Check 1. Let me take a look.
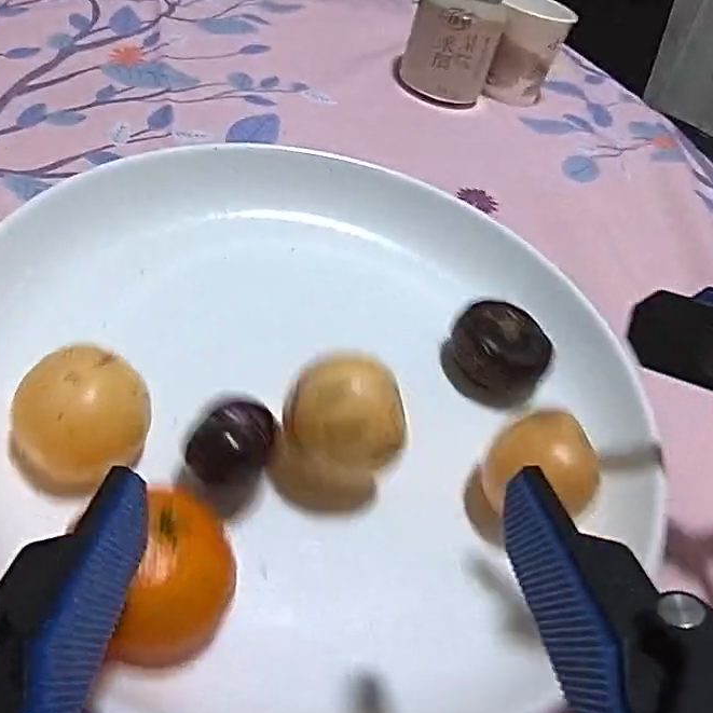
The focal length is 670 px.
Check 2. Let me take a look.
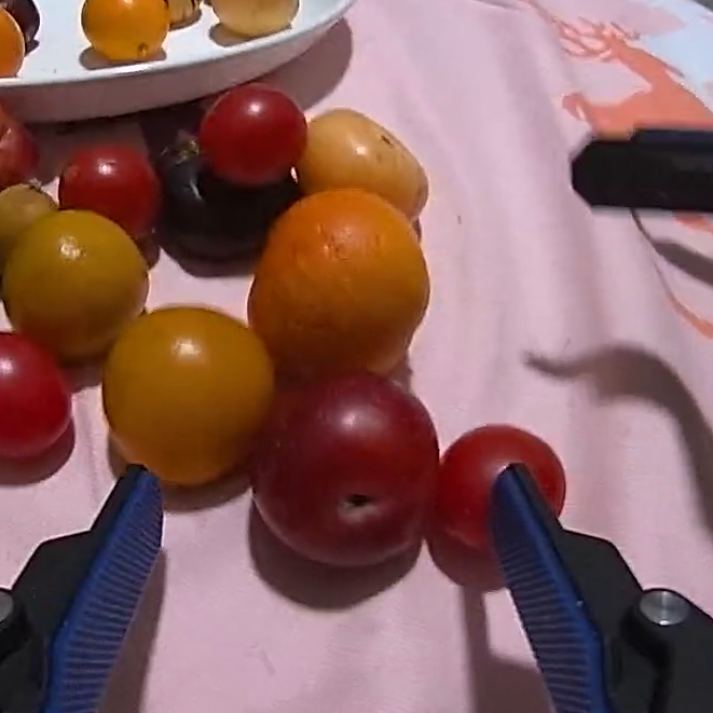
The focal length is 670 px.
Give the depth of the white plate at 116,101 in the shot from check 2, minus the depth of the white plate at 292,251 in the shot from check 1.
-77 mm
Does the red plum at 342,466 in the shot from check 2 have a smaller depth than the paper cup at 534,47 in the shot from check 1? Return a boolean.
true
